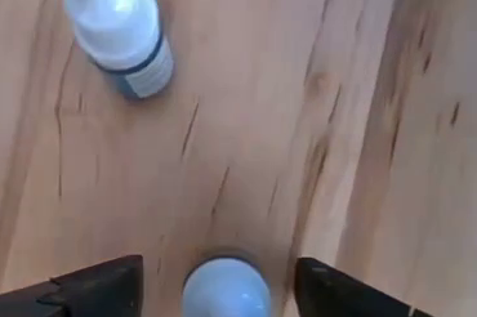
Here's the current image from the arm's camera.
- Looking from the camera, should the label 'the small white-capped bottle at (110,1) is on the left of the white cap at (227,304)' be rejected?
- No.
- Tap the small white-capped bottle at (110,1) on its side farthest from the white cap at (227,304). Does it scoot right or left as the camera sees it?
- Right.
